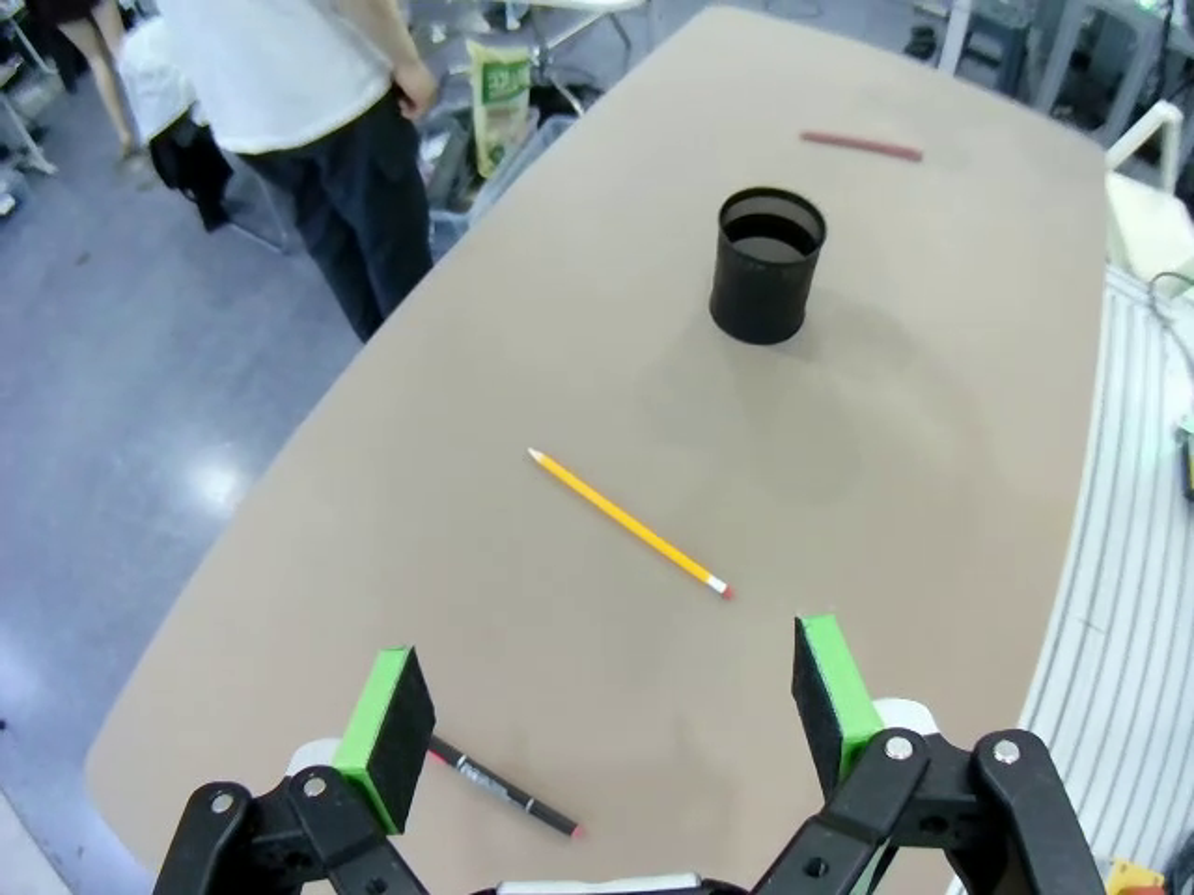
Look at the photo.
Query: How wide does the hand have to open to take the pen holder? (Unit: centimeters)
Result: It's about 7.4 centimeters across.
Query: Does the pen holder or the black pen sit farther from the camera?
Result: The more distant is the pen holder.
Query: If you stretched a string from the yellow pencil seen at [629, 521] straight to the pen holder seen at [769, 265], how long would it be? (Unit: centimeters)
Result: Roughly 20.8 centimeters in a straight line.
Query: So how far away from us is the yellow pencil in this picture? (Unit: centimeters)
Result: I'd say 47.6 centimeters.
